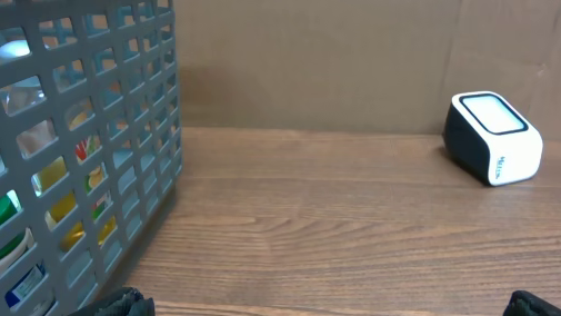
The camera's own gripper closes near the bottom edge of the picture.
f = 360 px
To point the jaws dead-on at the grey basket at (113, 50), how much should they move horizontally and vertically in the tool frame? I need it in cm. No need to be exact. 14 centimetres left, then 4 centimetres up
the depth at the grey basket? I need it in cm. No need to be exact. 25 centimetres
